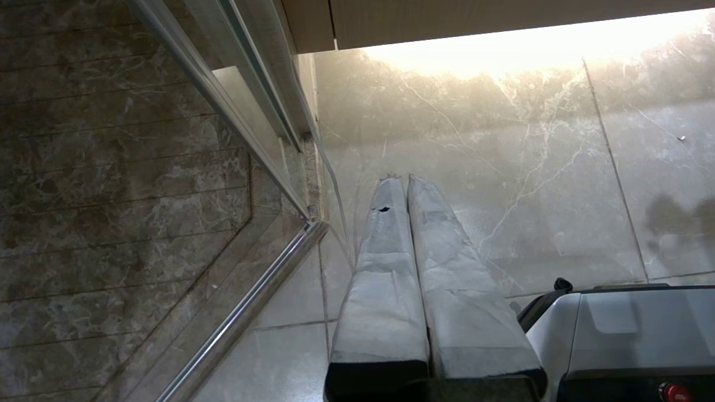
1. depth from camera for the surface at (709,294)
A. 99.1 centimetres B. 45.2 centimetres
B.
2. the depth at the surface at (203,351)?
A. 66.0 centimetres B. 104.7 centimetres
A.
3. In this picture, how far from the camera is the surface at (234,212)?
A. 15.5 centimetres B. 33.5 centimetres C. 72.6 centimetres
C.
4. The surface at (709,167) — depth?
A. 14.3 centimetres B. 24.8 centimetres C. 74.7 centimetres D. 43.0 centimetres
C.
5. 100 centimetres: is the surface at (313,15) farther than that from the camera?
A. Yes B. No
B.
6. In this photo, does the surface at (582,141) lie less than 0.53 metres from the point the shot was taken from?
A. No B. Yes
A.
